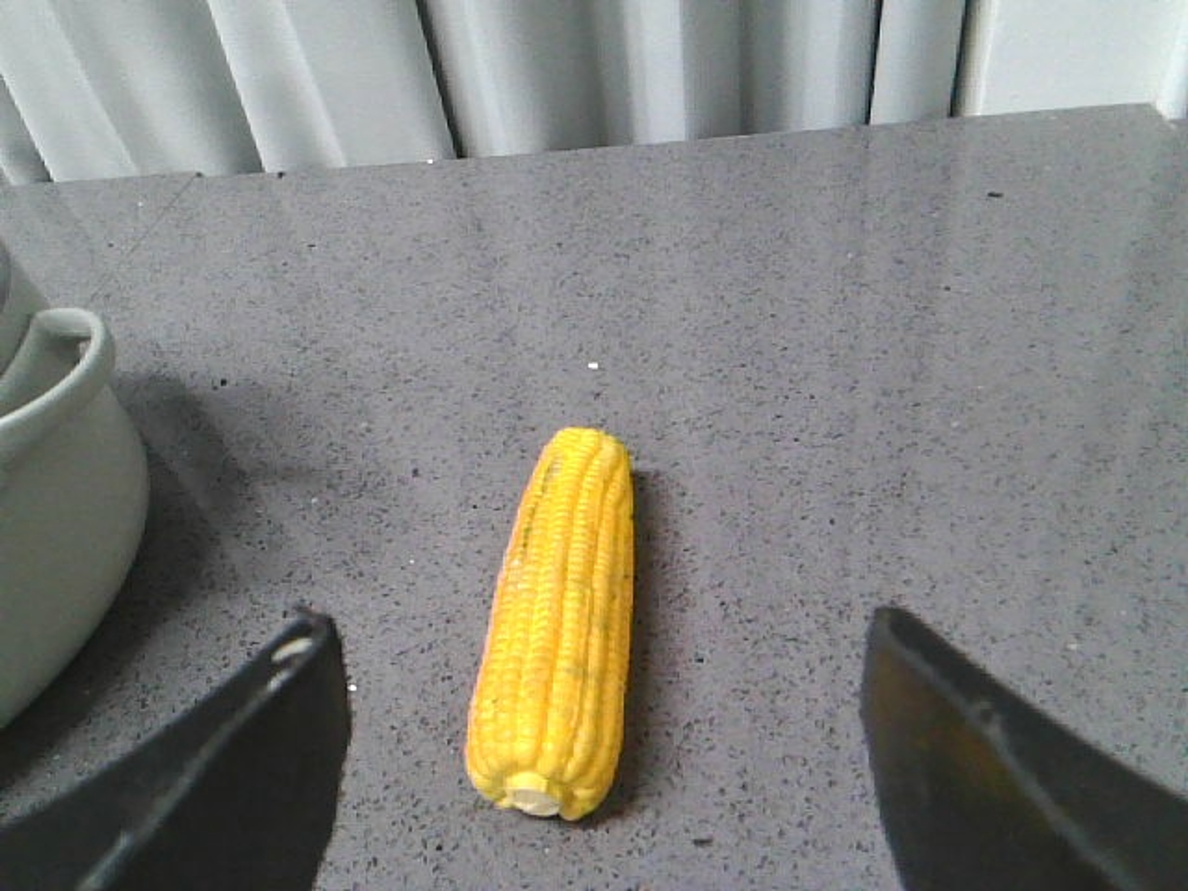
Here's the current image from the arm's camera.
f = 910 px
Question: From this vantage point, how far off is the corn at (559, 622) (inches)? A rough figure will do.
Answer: 12 in

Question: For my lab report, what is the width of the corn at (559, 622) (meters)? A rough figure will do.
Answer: 0.05 m

